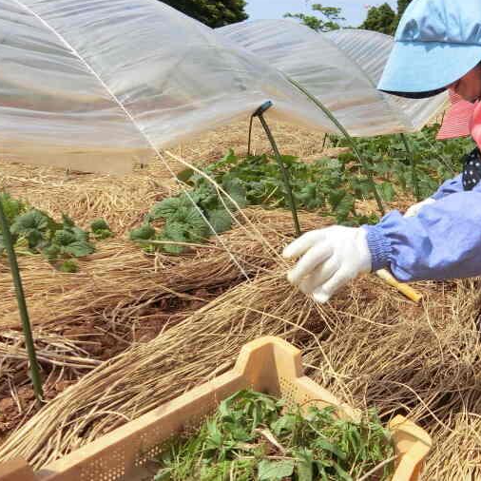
Q: Set the gripper width for the white work glove at pixel [328, 259]: how wide is it?
A: around 0.3 ft
Q: Report the depth value at the white work glove at pixel [328, 259].
A: around 4.4 ft
Q: When you look at this photo, can you tell me which of the two, the blue jacket sleeve at pixel [458, 233] or the blue sun hat at pixel [459, 39], is positioned farther away from the camera that took it?
A: the blue sun hat
